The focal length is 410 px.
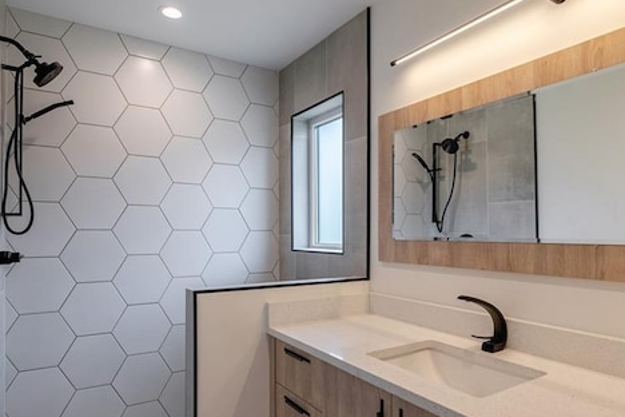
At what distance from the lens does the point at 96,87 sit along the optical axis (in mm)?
2385

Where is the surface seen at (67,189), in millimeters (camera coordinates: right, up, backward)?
(-1350, 103, -2277)

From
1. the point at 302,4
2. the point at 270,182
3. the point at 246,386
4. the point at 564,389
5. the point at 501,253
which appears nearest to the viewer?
the point at 564,389

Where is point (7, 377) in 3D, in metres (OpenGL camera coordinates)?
(-1.57, -0.87, -2.09)

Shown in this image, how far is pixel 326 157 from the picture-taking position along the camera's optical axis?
283cm

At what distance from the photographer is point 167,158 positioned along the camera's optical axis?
101 inches

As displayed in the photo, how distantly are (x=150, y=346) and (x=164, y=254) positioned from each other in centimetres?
56

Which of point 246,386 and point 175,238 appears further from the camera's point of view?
point 175,238

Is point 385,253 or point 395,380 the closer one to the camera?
point 395,380

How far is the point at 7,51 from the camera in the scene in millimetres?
2162

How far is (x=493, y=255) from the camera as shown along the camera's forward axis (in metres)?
1.54

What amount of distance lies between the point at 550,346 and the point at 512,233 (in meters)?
0.41

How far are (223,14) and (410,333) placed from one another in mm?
1904

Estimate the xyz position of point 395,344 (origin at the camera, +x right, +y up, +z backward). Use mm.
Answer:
(326, -529, -1554)

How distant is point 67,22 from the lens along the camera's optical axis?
7.66ft

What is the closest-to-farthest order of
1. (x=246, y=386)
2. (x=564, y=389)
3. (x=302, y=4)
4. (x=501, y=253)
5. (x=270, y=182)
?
(x=564, y=389)
(x=501, y=253)
(x=246, y=386)
(x=302, y=4)
(x=270, y=182)

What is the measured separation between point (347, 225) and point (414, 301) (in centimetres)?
61

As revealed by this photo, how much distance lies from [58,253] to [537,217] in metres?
2.33

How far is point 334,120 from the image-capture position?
8.95ft

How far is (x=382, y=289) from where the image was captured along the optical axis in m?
2.07

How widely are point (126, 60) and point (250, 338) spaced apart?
1.81 m

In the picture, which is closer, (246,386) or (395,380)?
(395,380)

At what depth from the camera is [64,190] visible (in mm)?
2269
